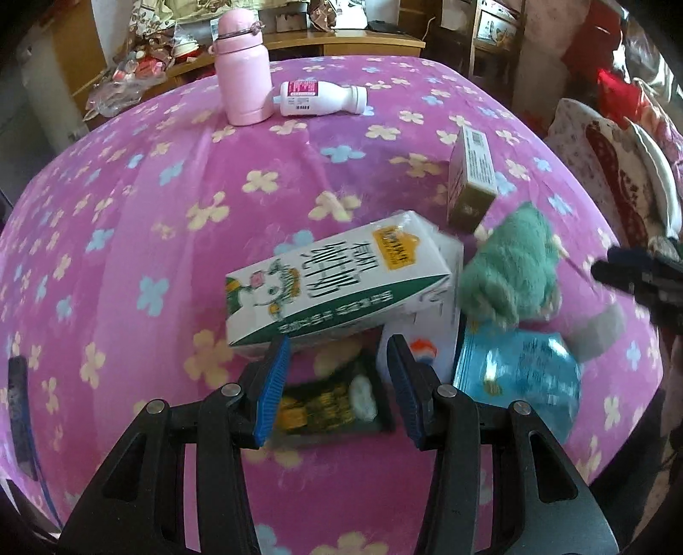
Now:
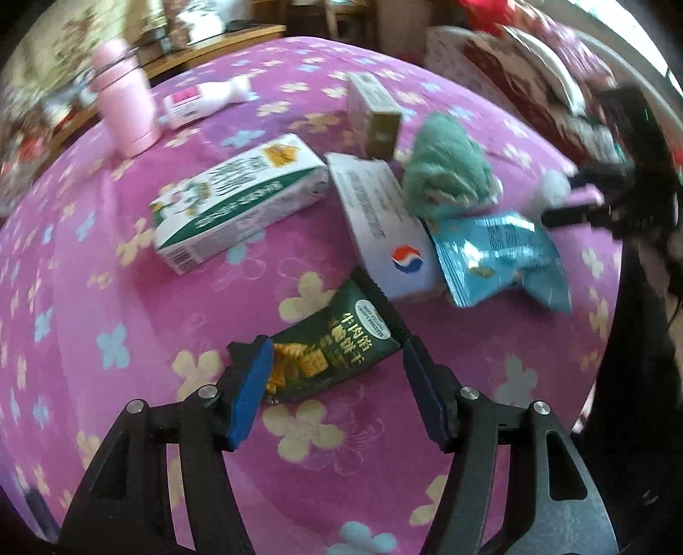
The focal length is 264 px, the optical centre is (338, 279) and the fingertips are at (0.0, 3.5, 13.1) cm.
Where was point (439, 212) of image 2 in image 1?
[481, 317]
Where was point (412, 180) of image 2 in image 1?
[468, 279]
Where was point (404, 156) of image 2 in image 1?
[484, 235]
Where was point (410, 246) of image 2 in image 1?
[431, 341]
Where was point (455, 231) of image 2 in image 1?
[492, 337]
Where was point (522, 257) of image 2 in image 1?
[540, 385]
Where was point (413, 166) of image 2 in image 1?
[477, 263]
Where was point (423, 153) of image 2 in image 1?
[492, 252]
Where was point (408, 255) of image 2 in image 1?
[424, 349]
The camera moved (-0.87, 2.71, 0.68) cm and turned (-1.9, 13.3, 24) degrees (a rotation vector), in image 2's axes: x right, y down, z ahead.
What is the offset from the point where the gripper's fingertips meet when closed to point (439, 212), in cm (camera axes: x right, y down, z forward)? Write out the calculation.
Match in image 1: (481, 317)
Lens distortion: large, but it mostly cancels out here
Without the rotation = (481, 317) rotated by (1.9, -13.3, -24) degrees = (412, 261)
Parallax in y = 261 - 212 = 49 px
Pixels from centre = 261 - 279 = -18 px
Depth = (focal length * move down - pixels from centre * move ahead) / parallax = (264 * 2.71 - (-18) * 0.68) / 49 = (715.44 - (-12.24)) / 49 = 727.68 / 49 = 14.9 cm
Right of the camera ~ 6.1 cm
Down from the camera ~ -4.0 cm
Offset = (right, down, depth) - fingertips = (6.1, -4.0, 14.9) - (0.0, 3.5, 13.1) = (6.1, -7.5, 1.8) cm
Between the fingers? no
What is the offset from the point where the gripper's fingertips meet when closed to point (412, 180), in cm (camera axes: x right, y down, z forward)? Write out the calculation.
Match in image 1: (468, 279)
Lens distortion: small
Without the rotation = (468, 279) rotated by (1.9, -13.3, -24) degrees = (389, 234)
Parallax in y = 234 - 180 = 54 px
Pixels from centre = 234 - 279 = -45 px
Depth = (focal length * move down - pixels from centre * move ahead) / parallax = (264 * 2.71 - (-45) * 0.68) / 54 = (715.44 - (-30.6)) / 54 = 746.04 / 54 = 13.8 cm
Right of the camera ~ 4.2 cm
Down from the camera ~ -5.6 cm
Offset = (right, down, depth) - fingertips = (4.2, -5.6, 13.8) - (0.0, 3.5, 13.1) = (4.2, -9.1, 0.7) cm
Between the fingers? no
